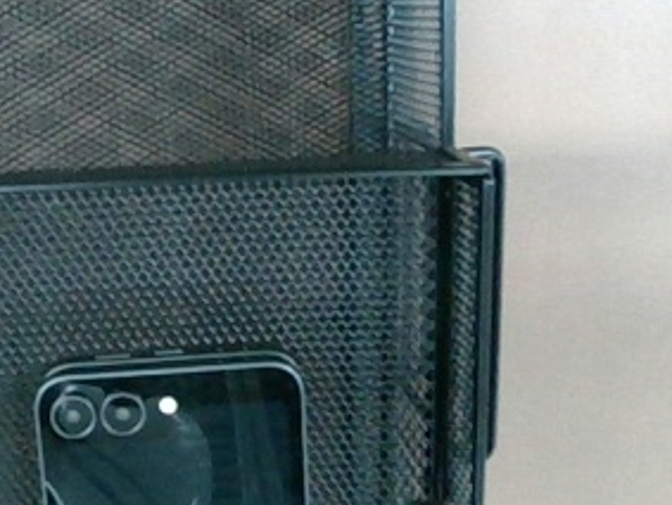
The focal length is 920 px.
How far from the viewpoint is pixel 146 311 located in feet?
1.23

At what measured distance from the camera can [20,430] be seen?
1.238 feet

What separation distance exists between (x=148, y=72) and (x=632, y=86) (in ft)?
0.65

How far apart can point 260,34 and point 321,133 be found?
1.87 inches

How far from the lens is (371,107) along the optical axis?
13.99 inches

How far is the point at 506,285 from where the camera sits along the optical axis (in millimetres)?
406

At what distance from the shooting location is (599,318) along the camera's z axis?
1.371 ft

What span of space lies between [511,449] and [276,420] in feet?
0.66

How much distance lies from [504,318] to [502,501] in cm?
8.7

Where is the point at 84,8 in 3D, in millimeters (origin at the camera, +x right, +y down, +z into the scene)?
(-97, -94, 340)

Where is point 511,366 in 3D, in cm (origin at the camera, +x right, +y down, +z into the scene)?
(7.4, 4.9, 41.6)

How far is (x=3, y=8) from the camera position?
0.33m

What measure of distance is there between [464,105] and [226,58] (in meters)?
0.10

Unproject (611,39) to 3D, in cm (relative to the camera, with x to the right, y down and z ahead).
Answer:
(11.0, -8.7, 38.5)

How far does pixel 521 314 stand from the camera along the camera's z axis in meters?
0.41

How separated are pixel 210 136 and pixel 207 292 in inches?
2.56

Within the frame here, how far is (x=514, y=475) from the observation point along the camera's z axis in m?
0.43

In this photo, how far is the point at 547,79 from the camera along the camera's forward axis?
38.5cm
